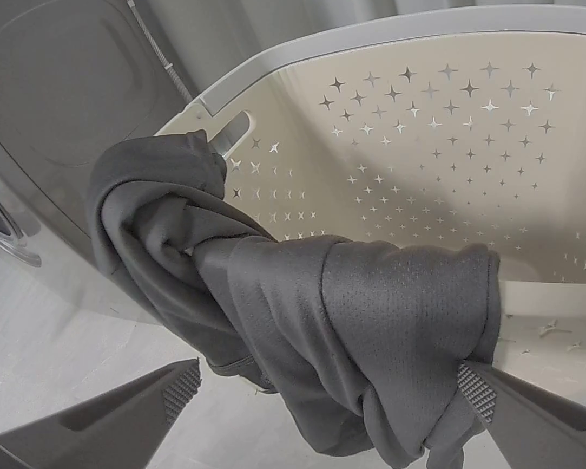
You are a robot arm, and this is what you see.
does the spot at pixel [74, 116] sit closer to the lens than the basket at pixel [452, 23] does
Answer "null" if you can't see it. No
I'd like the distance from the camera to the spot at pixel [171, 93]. The spot at pixel [171, 93] sits about 544 mm away.
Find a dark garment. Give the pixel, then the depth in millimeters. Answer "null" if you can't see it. [323, 293], 106 mm
